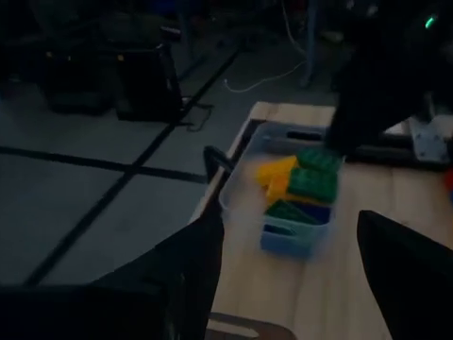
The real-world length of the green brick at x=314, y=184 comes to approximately 60 mm.
